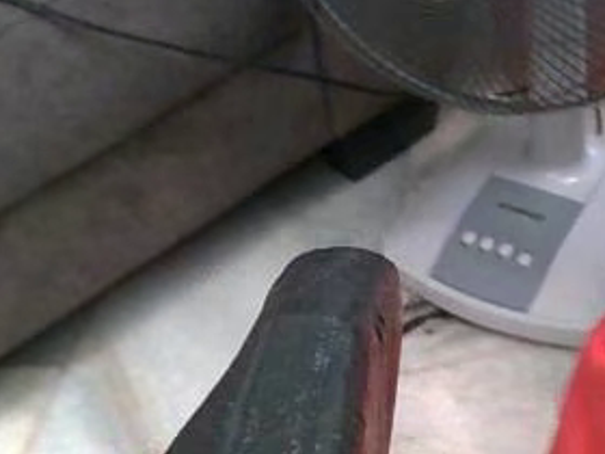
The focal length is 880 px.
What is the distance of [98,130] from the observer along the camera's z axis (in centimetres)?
63.8

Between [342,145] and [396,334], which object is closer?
[396,334]

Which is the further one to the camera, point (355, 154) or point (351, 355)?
point (355, 154)

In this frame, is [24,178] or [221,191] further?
[221,191]

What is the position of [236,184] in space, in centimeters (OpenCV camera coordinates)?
(-5.4, -3.7, 76.9)

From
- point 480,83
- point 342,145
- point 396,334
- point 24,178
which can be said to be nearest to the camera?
point 396,334

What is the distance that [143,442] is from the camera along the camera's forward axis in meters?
0.732

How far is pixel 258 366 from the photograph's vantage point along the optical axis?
73 mm

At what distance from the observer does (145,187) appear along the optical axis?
0.711 m

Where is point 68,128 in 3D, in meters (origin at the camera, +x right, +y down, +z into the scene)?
(-0.154, -0.066, 0.620)

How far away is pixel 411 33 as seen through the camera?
0.523m

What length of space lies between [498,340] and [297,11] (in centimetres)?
31.2

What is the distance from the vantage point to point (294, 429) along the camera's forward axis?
65 millimetres

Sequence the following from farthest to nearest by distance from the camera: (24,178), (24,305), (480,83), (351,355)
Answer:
(24,305), (24,178), (480,83), (351,355)

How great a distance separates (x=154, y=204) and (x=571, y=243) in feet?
1.123

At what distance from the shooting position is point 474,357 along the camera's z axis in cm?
71.1

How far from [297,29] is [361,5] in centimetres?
15.6

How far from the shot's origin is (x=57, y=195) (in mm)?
668

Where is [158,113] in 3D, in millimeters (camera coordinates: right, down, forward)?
(-103, -84, 666)

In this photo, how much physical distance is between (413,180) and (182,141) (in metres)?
0.262

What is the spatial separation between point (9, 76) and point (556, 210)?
1.417 feet

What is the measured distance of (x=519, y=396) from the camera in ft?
2.212

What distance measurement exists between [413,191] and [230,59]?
10.29 inches
